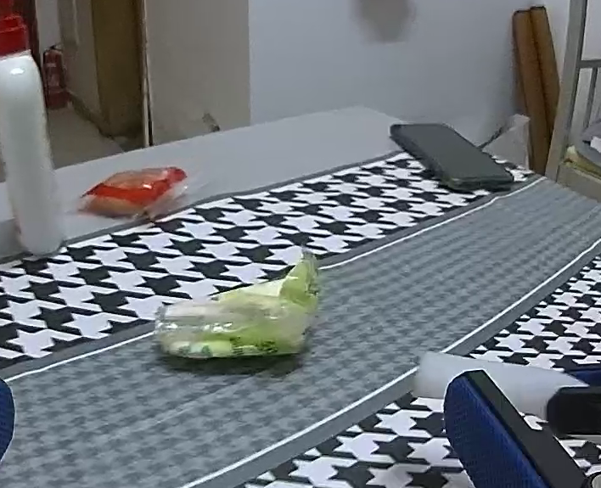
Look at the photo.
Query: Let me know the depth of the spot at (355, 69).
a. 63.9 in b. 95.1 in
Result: a
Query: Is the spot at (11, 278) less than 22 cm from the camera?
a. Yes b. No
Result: b
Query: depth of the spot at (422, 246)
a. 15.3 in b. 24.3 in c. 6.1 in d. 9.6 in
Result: a
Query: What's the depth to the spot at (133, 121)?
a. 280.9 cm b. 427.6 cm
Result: a
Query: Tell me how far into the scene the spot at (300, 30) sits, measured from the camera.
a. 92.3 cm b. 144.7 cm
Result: b
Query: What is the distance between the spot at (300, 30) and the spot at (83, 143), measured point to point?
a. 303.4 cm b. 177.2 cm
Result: b
